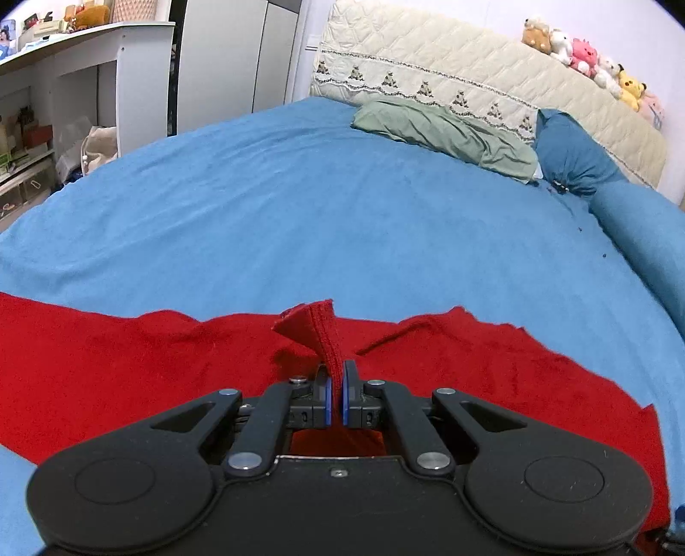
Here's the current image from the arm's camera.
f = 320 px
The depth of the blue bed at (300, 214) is three hundred ninety-one millimetres.
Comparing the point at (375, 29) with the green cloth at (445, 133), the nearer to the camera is the green cloth at (445, 133).
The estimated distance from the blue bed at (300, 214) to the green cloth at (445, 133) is seven hundred twenty-five millimetres.
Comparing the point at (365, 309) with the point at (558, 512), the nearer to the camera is the point at (558, 512).
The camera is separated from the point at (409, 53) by one thousand eleven millimetres.
